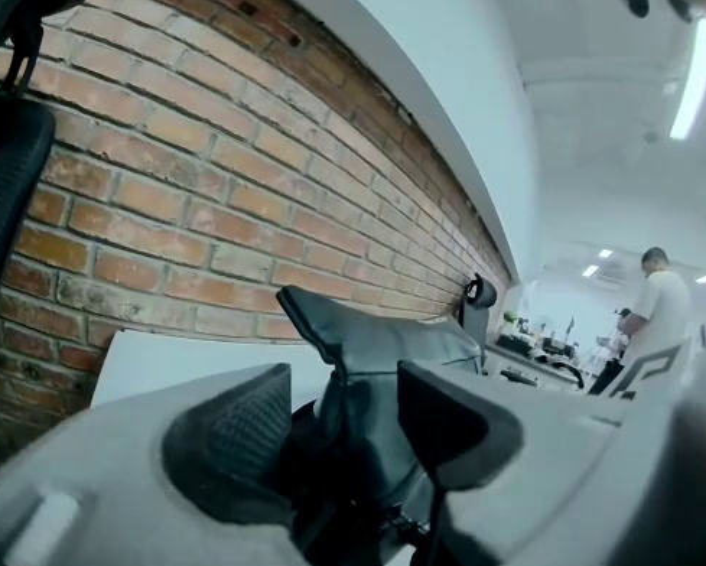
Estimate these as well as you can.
Q: Which is further off, the surface at (501, 279) or the surface at (365, 129)?
A: the surface at (501, 279)
Q: What's the z-distance of the surface at (290, 192) from the camera? [centimeters] A rough figure will do. Spell it out.
A: thirty-nine centimetres
Q: Could you estimate how far the surface at (202, 172) is from the camera? [centimeters] A rough figure will do. Spell it out.
A: twenty-eight centimetres
Q: Please tell me the depth of the surface at (464, 88) as seen from the camera. [centimeters] A rough figure will do. Spell it out.
A: forty-three centimetres
Q: depth of the surface at (292, 83)
[centimeters] A rough figure will do. Spell it out.
A: thirty-one centimetres
Q: how far the surface at (501, 279) from the surface at (365, 129)
[centimeters] A rough figure will do. Spell it out.
A: one hundred ninety-three centimetres
Q: Please estimate how far the surface at (464, 88) lies from the surface at (292, 83). [centimeters] A rough figure will do. Spell it out.
A: forty-seven centimetres
Q: Tell me the distance from the viewpoint to the surface at (197, 221). [centimeters] A rough figure will do. Spell it out.
A: thirty centimetres
